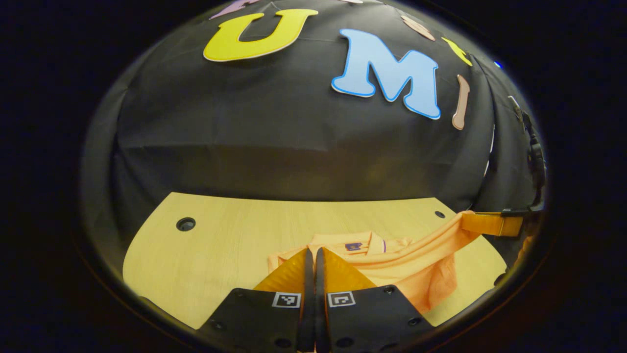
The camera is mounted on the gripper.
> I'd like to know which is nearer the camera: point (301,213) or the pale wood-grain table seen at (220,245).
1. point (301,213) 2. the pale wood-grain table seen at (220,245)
2
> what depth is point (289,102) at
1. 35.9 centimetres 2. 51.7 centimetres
1
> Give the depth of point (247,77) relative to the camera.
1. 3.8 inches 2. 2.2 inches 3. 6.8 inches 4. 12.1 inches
4
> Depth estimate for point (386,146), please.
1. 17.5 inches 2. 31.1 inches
1
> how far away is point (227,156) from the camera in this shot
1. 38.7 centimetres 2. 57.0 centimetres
1
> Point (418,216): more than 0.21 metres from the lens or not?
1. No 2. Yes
2
